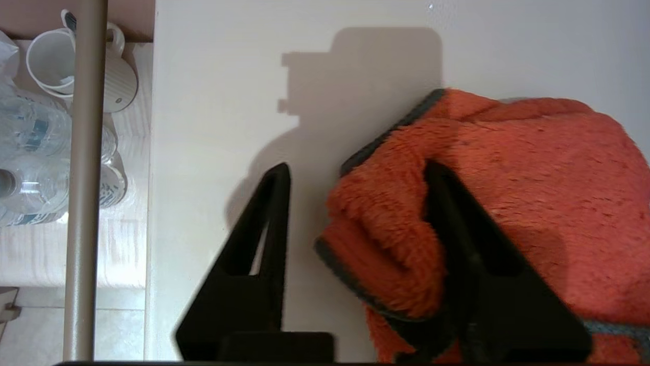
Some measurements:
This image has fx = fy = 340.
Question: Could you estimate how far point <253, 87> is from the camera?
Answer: 0.143 meters

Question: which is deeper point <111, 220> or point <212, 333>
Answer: Point <111, 220>

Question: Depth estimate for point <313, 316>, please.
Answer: 0.139 meters

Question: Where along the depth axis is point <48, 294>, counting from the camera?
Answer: 0.943 meters

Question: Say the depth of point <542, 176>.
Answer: 0.119 meters

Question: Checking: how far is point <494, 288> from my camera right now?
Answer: 0.080 meters

